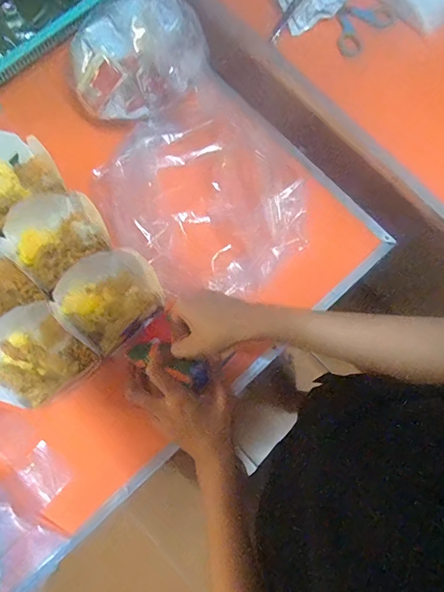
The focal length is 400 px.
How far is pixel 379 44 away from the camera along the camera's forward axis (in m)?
0.618

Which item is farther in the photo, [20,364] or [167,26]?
[167,26]

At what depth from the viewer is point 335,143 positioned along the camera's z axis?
608 millimetres

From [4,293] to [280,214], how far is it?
380 mm

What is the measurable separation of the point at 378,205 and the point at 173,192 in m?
0.302

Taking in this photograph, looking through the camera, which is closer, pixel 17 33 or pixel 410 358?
pixel 410 358

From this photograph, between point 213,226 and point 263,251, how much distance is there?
84 millimetres

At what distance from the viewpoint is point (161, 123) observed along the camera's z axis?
2.057ft

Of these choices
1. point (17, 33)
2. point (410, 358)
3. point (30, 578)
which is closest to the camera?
point (410, 358)

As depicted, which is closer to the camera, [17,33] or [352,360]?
[352,360]

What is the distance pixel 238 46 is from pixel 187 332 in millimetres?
449

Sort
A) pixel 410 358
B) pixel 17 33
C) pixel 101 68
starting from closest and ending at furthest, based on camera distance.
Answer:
pixel 410 358, pixel 101 68, pixel 17 33

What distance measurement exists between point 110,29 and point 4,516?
2.095 feet

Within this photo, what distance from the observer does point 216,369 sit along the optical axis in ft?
1.531

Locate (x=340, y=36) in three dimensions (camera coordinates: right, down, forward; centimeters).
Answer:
(16.3, -35.6, 61.1)

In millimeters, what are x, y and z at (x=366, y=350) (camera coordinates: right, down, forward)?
(140, 55, 396)

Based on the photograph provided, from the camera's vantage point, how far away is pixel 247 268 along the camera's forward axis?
23.81 inches

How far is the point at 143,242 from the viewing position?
587mm

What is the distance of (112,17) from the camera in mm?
586

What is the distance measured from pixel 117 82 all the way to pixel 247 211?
247mm

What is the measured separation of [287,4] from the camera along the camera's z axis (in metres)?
0.599

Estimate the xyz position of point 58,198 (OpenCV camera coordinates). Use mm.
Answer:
(-222, -129, 557)

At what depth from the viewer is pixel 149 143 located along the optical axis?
2.051ft
